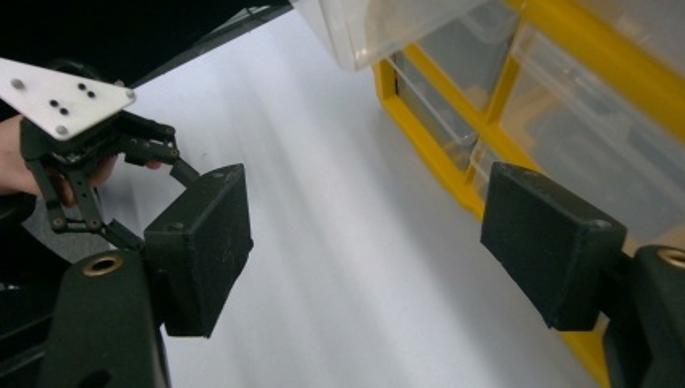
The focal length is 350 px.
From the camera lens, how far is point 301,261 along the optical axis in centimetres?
33.9

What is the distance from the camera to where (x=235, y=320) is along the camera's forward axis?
327mm

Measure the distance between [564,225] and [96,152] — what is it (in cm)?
32.8

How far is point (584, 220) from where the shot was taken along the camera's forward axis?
2.72 inches

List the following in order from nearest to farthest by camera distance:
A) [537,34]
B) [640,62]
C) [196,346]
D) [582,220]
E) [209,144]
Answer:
1. [582,220]
2. [640,62]
3. [537,34]
4. [196,346]
5. [209,144]

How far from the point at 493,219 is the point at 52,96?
27.8 centimetres

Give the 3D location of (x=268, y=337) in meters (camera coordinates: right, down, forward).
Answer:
(-0.066, 0.129, 0.316)

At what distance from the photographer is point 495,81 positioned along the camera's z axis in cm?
19.7

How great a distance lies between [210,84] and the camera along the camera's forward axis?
442mm

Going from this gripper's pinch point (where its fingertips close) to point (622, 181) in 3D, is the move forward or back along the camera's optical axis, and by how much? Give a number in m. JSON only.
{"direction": "forward", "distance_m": 0.046}

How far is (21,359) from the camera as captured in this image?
0.326m

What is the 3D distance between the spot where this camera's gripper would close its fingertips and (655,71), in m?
0.109

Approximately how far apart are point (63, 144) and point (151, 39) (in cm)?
110.3

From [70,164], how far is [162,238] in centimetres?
26.9

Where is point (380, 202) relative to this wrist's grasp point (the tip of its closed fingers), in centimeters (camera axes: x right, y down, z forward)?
(2.9, 0.3, 23.7)

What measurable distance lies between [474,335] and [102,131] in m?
0.347

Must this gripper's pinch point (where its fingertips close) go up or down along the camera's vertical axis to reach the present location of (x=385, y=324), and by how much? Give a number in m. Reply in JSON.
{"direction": "down", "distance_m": 0.107}

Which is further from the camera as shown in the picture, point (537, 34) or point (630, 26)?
point (537, 34)

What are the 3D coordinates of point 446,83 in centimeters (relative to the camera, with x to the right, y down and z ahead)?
(7.2, -7.6, 24.2)

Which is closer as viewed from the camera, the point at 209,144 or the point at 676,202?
the point at 676,202

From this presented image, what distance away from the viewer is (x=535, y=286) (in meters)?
0.082

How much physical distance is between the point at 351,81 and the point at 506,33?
0.879ft

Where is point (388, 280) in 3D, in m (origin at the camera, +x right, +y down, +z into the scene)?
(0.042, 0.079, 0.319)

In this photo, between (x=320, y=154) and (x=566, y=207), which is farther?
(x=320, y=154)

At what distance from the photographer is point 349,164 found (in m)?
0.372

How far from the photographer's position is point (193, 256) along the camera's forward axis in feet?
0.226

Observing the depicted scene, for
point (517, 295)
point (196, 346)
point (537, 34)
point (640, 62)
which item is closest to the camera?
point (640, 62)
